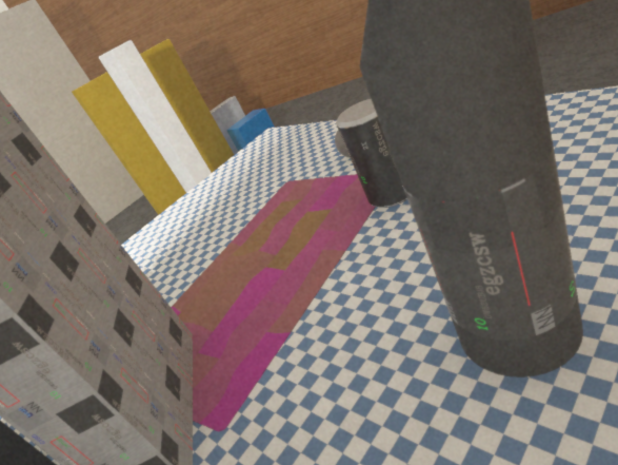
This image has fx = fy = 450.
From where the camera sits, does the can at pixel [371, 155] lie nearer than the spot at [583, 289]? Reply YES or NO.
NO
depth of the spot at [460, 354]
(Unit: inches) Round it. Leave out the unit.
14
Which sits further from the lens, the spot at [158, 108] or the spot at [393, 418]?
spot at [158, 108]
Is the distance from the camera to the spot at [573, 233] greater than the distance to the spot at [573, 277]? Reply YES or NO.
YES
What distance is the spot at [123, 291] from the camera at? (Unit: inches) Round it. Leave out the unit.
16
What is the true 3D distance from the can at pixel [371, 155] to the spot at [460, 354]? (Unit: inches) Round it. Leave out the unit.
10
